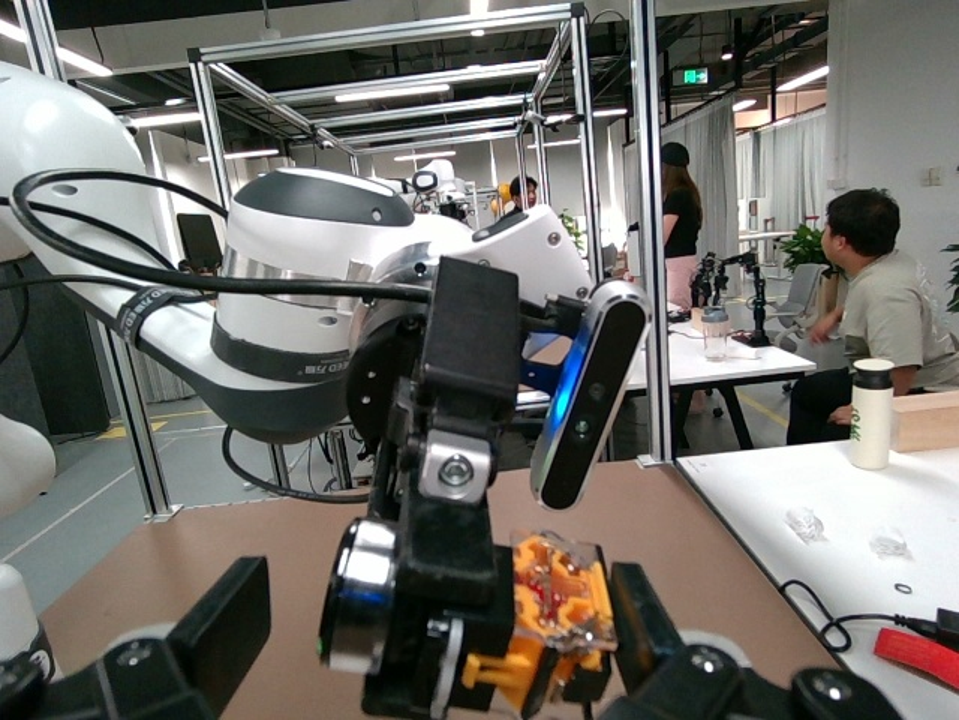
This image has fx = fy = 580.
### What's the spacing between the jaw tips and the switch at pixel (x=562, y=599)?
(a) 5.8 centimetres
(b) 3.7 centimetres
b

